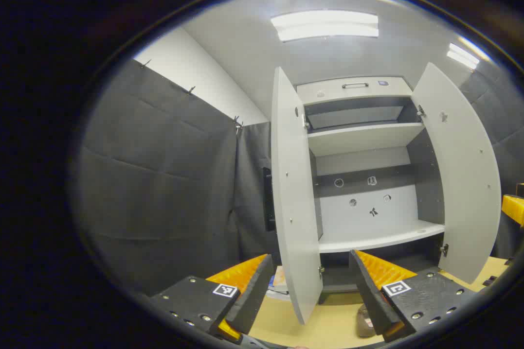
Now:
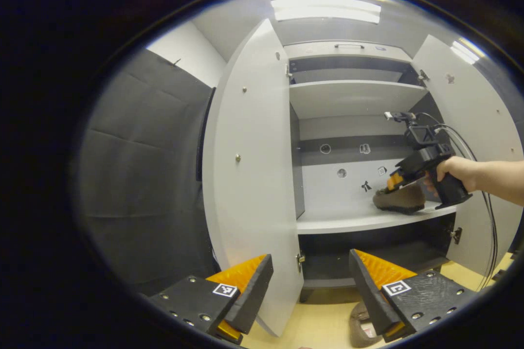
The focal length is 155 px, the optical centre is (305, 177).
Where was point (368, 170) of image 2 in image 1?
[375, 199]
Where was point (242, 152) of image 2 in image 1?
[291, 215]
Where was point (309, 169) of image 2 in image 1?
[326, 200]
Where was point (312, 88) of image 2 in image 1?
[326, 136]
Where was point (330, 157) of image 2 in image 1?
[343, 189]
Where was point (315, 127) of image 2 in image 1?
[329, 163]
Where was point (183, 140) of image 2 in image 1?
[210, 170]
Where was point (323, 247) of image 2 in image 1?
[339, 262]
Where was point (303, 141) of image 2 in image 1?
[320, 177]
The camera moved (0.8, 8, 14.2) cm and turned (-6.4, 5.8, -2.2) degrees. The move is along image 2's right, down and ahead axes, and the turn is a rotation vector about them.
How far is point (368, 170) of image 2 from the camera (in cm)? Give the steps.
In image 1: (375, 199)
Lens distortion: too large to triangulate
Estimated depth ~ 58.6 cm
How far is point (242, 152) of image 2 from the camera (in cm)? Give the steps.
In image 1: (291, 215)
Lens distortion: too large to triangulate
Estimated depth ~ 15.3 cm
